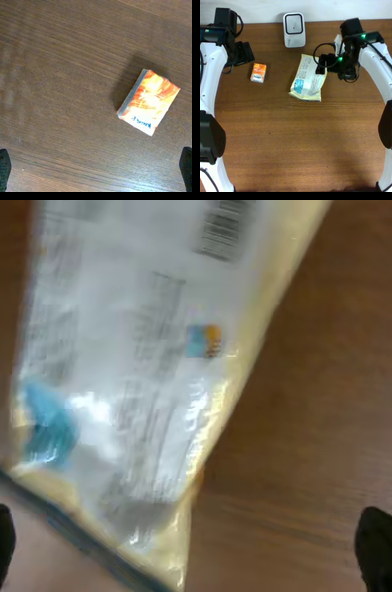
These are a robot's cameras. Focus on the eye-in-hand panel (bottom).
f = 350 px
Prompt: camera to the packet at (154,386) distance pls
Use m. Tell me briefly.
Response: Depth: 0.171 m.

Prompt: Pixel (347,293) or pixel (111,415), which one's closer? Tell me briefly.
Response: The closer one is pixel (347,293).

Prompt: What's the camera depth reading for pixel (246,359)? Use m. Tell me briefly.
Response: Looks like 0.171 m.

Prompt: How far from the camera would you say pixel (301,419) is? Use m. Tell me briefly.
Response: The depth is 0.173 m.

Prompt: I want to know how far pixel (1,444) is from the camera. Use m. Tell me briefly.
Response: Roughly 0.256 m.

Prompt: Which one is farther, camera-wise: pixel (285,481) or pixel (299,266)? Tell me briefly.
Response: Pixel (285,481) is the more distant one.

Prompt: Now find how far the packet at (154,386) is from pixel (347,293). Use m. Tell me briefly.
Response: They're about 0.095 m apart.

